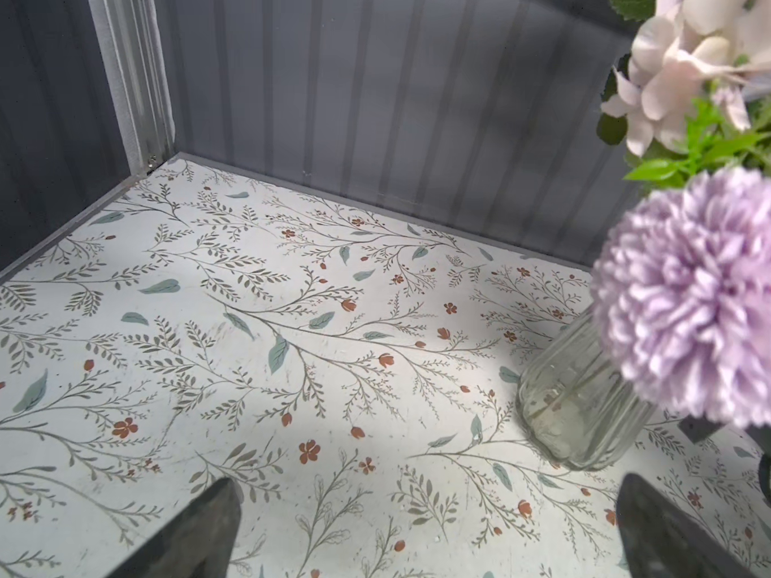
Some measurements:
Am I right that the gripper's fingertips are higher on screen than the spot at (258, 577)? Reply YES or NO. YES.
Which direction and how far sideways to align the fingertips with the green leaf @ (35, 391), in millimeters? Something like 277 mm to the left.
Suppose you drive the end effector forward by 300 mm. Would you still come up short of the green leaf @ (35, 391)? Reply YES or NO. NO
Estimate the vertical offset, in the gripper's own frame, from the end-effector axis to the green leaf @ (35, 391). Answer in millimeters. It's 100 mm down in the gripper's frame.
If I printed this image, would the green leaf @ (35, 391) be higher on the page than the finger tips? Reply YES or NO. YES.
